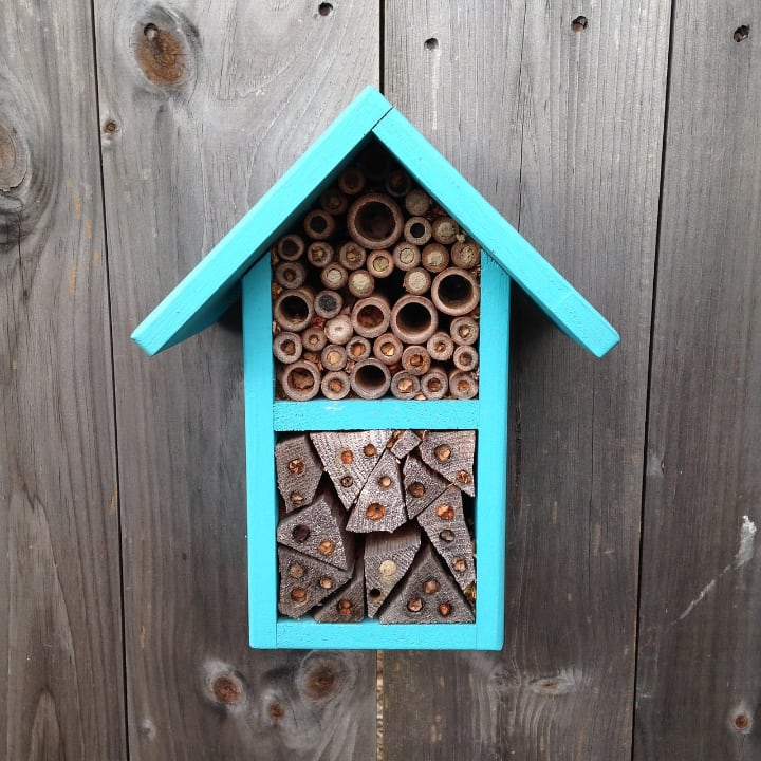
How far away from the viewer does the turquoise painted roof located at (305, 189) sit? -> 45.1 cm.
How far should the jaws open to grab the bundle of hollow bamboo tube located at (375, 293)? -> 10.0 cm.
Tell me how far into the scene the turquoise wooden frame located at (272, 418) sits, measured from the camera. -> 49.2 cm.
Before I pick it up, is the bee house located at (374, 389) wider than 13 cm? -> Yep.
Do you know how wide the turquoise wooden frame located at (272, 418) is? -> 22.6 cm.
